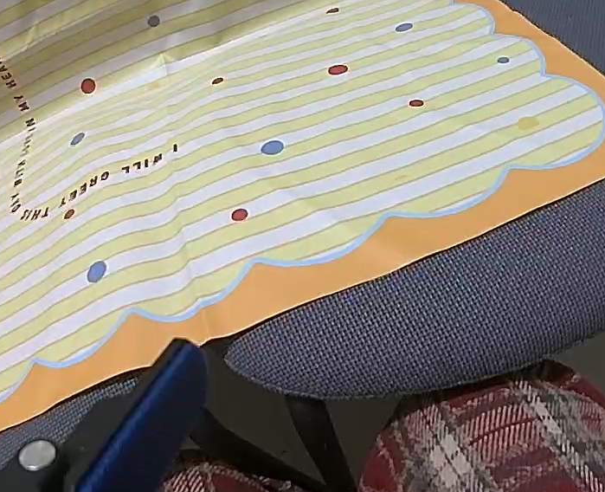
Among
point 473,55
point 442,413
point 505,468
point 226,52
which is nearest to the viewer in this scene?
point 505,468

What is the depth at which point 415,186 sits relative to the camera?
0.978ft

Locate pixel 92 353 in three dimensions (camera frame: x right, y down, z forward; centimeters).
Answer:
(-11.8, 6.0, 27.6)

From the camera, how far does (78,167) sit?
0.393 meters

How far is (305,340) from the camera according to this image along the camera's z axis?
0.845 feet

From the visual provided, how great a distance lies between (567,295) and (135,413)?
0.222 meters

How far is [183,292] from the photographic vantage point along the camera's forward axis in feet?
0.935

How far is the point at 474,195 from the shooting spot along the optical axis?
284 mm

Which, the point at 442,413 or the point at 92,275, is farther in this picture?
the point at 92,275

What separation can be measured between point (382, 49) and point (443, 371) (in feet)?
0.881

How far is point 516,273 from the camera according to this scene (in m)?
0.251

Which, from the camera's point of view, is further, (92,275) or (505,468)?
(92,275)

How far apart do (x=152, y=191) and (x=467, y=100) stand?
0.219m

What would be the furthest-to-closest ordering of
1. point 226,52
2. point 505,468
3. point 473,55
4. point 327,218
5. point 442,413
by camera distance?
point 226,52 → point 473,55 → point 327,218 → point 442,413 → point 505,468

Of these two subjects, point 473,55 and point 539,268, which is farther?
point 473,55

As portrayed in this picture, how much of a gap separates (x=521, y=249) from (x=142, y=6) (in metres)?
0.387

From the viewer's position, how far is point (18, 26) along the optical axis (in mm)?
413

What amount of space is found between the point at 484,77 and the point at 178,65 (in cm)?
27.9

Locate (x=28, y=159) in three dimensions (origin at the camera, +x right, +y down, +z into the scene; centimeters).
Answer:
(-25.5, -7.0, 43.9)

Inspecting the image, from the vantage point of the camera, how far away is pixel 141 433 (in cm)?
8.8

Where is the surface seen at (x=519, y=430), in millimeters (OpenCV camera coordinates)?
(108, 99, 250)

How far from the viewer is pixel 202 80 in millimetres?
432

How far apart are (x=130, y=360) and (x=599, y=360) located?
24.53 inches
